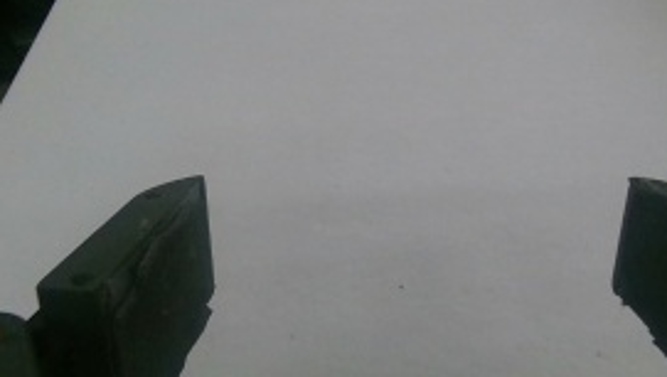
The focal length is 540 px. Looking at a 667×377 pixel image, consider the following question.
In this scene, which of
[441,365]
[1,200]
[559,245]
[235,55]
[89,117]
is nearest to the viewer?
[441,365]

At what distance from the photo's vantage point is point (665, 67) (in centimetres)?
21.6

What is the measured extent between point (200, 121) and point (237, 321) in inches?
3.41

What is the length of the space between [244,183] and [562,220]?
104 millimetres

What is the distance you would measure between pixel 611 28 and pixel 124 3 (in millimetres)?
229

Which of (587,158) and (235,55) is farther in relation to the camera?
(235,55)

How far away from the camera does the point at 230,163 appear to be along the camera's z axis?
0.188m

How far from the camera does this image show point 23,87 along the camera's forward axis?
0.223 meters

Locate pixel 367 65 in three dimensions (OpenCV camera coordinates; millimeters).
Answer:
(15, -51, 223)

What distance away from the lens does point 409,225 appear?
16.6 centimetres

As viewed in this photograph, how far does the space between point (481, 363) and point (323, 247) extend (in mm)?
56

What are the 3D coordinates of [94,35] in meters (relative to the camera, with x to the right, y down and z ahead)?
(-0.107, -0.069, 0.247)

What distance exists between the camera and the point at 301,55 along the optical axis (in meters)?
0.231

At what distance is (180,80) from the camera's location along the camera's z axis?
222mm

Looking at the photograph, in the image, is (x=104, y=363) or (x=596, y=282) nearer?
(x=104, y=363)

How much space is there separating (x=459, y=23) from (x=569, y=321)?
0.496 feet

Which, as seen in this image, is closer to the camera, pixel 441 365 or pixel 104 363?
pixel 104 363

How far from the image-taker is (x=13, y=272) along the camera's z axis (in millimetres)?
162

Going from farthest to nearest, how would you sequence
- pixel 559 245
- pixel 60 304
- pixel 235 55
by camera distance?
1. pixel 235 55
2. pixel 559 245
3. pixel 60 304

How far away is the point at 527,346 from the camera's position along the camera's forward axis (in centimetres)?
13.7

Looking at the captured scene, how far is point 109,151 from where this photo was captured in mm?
196

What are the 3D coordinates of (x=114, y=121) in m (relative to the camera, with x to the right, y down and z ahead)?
(-0.082, -0.025, 0.206)

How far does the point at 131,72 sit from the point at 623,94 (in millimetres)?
199
